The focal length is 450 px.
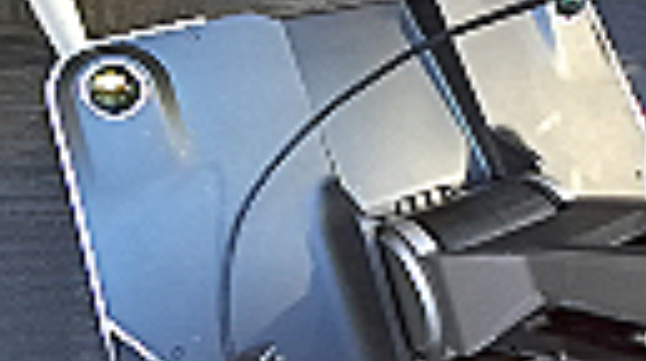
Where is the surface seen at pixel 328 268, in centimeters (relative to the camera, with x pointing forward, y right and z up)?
(42.2, 0.5, -8.2)

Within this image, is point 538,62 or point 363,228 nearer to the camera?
point 363,228

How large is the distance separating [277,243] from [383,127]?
184 mm

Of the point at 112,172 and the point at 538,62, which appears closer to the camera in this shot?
the point at 112,172

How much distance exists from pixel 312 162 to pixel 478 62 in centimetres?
24.4

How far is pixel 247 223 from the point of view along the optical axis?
16.24 inches

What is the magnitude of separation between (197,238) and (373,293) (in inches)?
6.35

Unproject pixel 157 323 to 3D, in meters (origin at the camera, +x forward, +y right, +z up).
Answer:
(0.376, -0.137, -0.119)

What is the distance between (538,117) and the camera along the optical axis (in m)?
0.531

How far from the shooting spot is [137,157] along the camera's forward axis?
39.8 centimetres

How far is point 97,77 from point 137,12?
329mm

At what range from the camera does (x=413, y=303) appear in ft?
1.182

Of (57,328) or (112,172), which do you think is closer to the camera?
(112,172)

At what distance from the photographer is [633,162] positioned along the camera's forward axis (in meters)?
0.558

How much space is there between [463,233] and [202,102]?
263mm

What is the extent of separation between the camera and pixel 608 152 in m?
0.551

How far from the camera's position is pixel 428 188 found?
494 mm

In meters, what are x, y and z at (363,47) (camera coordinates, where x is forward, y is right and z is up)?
(0.537, 0.048, 0.159)

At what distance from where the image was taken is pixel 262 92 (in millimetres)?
445

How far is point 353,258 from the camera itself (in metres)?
0.408

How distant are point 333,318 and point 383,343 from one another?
54 mm
